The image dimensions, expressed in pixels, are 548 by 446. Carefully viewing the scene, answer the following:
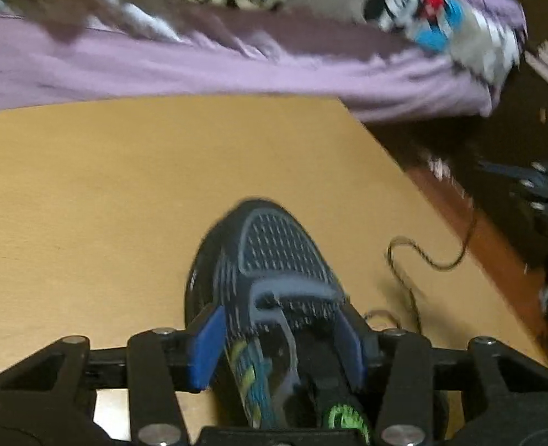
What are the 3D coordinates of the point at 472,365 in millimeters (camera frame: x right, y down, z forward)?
(45, 33, 83)

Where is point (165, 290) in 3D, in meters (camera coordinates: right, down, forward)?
(-0.074, 0.046, 0.273)

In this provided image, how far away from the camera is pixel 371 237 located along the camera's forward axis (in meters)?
0.401

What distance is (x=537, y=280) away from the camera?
3.672 ft

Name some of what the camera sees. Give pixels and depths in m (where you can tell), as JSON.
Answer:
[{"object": "bed", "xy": [169, 51], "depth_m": 0.461}, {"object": "dark mesh shoe", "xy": [266, 261]}]

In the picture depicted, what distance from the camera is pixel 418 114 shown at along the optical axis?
900 millimetres

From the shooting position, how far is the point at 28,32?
0.330 m

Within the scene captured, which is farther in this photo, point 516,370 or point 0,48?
point 0,48

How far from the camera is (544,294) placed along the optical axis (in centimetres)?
102.8

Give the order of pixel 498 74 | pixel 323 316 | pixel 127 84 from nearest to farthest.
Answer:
pixel 323 316
pixel 127 84
pixel 498 74

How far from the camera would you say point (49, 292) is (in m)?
0.234

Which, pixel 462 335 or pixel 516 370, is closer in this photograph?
pixel 516 370

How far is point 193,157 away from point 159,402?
12.65 inches

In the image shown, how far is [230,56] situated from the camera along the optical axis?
528 millimetres

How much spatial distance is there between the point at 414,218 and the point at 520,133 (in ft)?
2.869

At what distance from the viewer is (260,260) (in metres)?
0.242

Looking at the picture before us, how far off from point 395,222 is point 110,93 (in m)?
0.345

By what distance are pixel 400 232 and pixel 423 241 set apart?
0.032m
